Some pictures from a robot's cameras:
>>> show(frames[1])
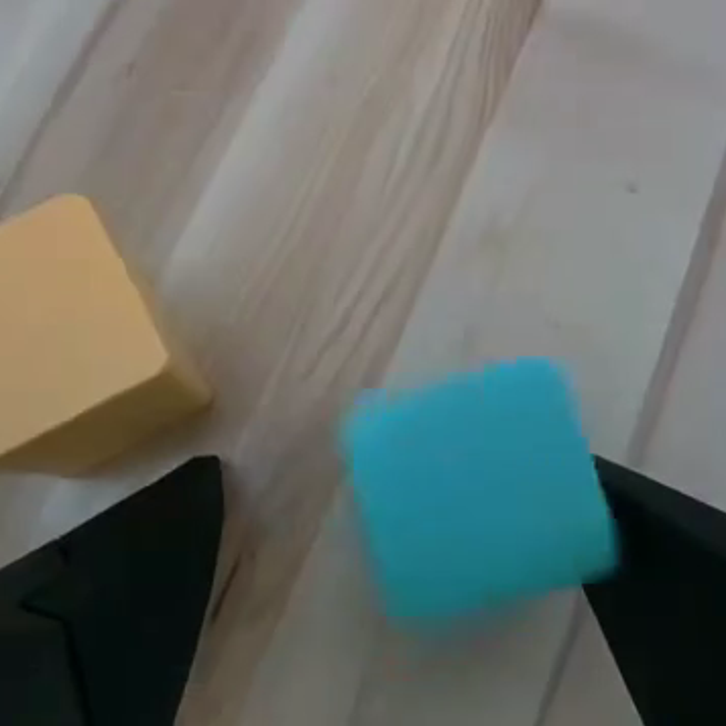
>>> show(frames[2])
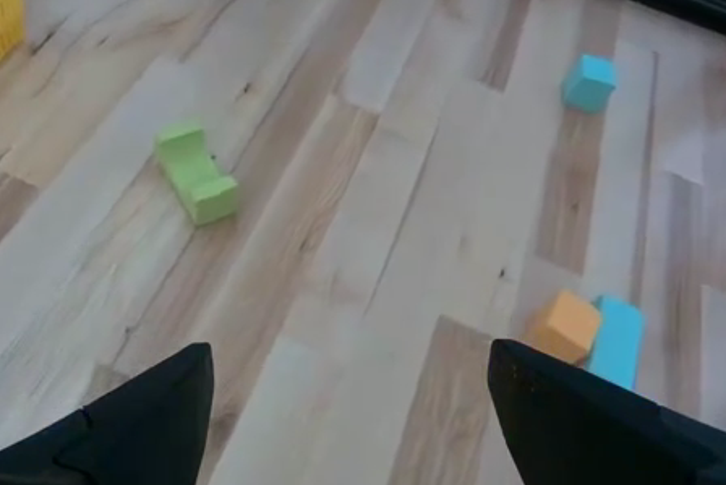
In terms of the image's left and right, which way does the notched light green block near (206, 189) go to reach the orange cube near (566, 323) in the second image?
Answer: Right.
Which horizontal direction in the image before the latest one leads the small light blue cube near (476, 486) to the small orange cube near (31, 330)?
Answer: Left.
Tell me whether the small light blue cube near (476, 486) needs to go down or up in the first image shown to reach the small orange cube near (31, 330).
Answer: Up.
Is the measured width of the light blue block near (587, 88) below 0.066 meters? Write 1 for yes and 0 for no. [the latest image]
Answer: 1
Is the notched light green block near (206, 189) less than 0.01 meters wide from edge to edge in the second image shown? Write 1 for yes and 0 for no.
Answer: 0
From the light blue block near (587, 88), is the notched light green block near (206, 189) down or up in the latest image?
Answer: Down.
